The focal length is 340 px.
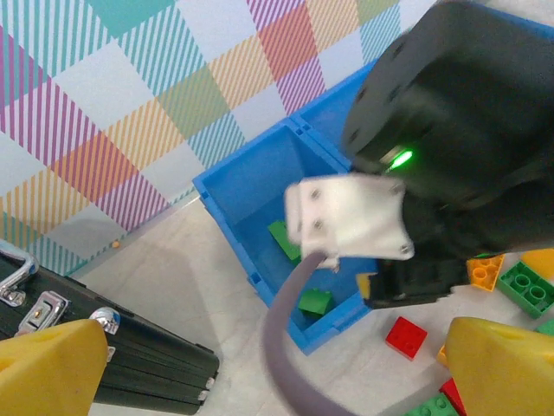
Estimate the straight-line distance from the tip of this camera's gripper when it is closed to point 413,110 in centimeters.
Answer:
9.0

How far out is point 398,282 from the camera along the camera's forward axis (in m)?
0.22

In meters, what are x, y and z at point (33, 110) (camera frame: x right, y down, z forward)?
(-0.292, -0.120, 0.410)

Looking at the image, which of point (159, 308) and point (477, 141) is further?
point (159, 308)

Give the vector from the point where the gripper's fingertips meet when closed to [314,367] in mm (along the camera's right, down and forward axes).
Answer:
(47, 142, 286)

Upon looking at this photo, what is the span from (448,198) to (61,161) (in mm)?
491

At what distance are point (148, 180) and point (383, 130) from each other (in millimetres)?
492

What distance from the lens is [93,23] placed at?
386 millimetres

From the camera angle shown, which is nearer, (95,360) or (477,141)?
(95,360)

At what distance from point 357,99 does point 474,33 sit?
0.07 meters

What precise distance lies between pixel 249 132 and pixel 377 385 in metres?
0.43

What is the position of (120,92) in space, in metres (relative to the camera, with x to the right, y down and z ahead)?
(-0.201, -0.155, 0.449)

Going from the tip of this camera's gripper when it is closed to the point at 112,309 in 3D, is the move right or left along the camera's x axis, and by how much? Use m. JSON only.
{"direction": "left", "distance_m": 0.120}

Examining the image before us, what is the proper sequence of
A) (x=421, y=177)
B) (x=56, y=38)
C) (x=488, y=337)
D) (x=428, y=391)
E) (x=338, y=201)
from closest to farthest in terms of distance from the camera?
(x=488, y=337) → (x=421, y=177) → (x=338, y=201) → (x=428, y=391) → (x=56, y=38)

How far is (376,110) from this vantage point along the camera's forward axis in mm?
139

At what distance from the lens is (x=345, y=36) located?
57.2 cm

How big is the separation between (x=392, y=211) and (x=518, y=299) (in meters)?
0.23

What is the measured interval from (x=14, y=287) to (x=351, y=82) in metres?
0.42

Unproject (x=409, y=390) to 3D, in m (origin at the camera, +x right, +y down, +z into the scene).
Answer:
(0.139, 0.184, 0.342)

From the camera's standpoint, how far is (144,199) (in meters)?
0.57

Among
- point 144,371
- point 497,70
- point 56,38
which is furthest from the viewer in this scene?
point 56,38

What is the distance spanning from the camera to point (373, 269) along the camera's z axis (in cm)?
41.7

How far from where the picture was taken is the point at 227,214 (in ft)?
1.62

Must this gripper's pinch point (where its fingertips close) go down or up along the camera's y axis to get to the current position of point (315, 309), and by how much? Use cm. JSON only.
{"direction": "down", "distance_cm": 7.7}

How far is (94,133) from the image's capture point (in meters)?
0.46

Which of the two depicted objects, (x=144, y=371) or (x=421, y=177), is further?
(x=144, y=371)

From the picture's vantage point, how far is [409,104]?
0.12 meters
